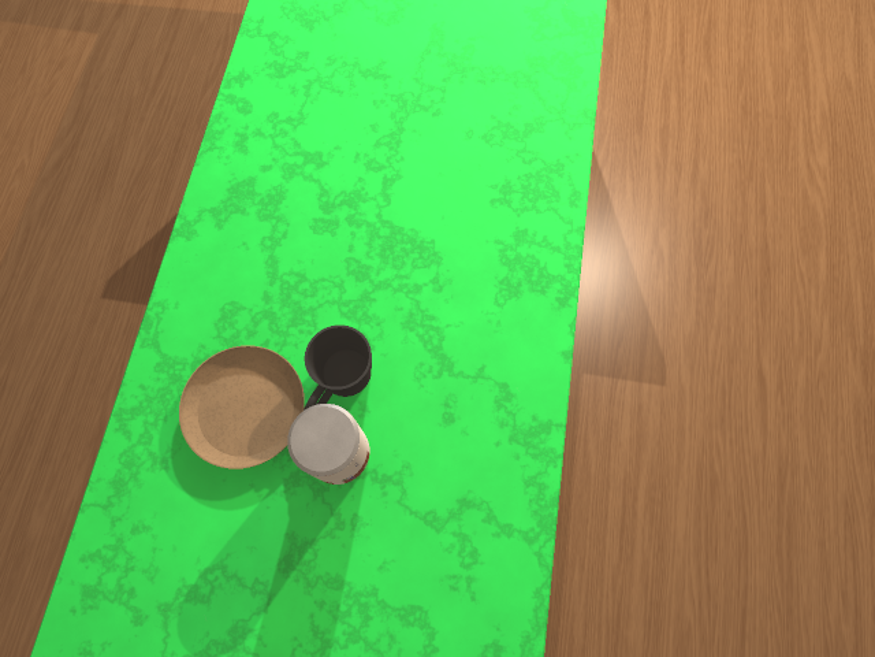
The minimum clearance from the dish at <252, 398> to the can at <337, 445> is 0.015 meters.
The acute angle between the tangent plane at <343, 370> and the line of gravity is 90 degrees.
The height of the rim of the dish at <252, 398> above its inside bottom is 0.017 meters.
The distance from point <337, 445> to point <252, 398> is 0.175 meters.
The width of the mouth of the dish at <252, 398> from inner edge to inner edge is 0.145 meters.
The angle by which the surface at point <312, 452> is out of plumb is 90 degrees.
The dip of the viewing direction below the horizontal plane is 71 degrees.
